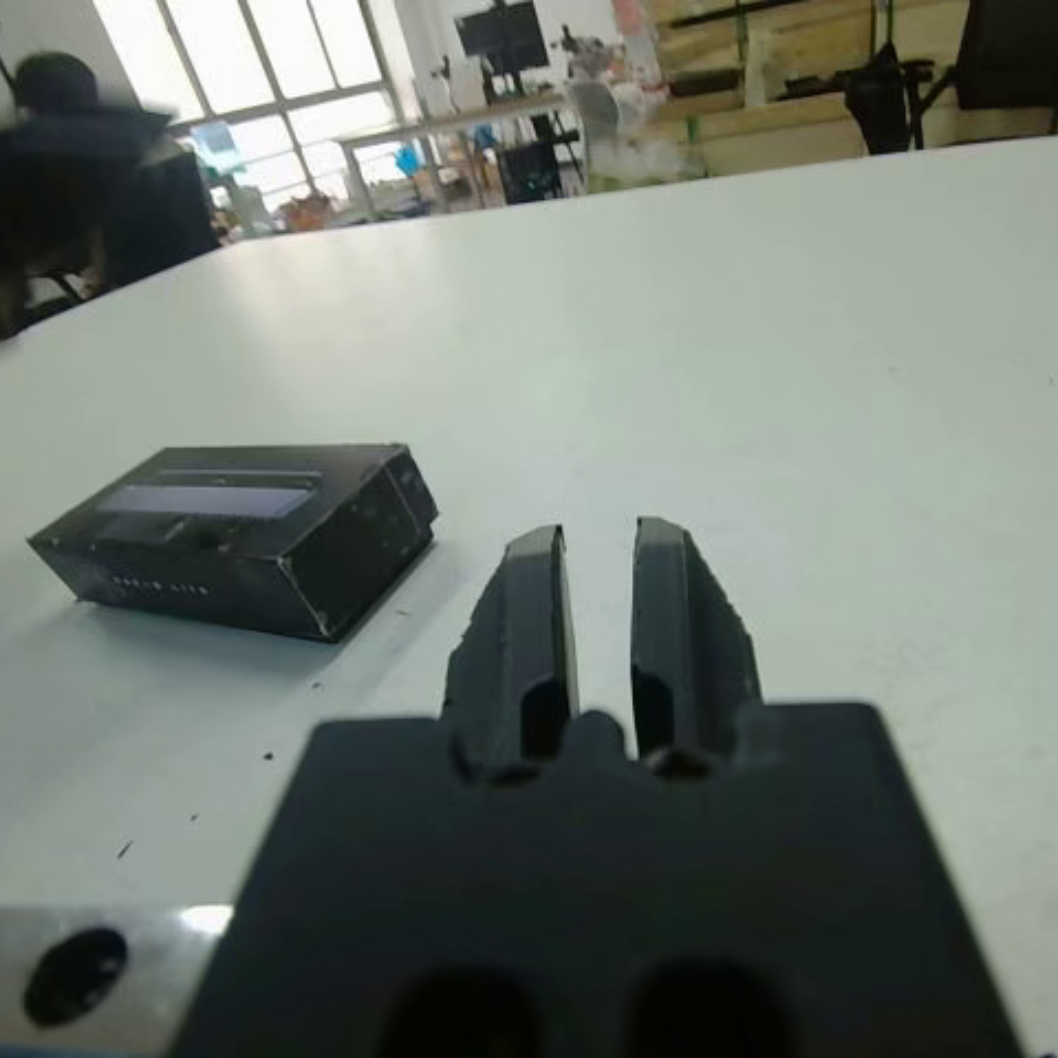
longest dimension the box
Measure in centimeters.
Probably 12.7 cm.

